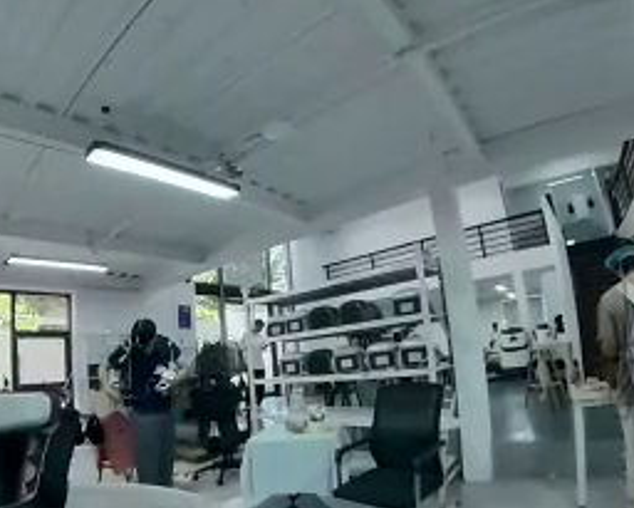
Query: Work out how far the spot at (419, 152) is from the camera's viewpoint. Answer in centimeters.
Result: Somewhere near 343.8 cm.
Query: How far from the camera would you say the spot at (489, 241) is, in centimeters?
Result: Maybe 836.8 cm.
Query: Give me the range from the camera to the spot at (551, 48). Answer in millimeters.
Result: 2155 mm or so.
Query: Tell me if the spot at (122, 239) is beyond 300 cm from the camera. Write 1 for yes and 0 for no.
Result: 1
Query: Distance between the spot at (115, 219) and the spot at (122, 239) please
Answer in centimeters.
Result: Around 46.0 cm, point to point.
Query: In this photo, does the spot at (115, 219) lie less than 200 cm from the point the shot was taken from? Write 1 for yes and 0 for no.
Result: 0
